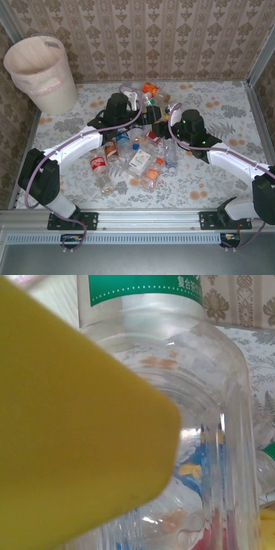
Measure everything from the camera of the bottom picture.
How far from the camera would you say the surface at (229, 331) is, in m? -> 0.505m.
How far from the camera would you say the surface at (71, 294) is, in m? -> 0.378m.
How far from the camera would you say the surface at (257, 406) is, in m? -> 0.360m.
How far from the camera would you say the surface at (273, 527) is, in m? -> 0.068m.
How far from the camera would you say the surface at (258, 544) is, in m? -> 0.060m.
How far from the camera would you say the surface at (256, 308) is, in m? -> 0.487m.
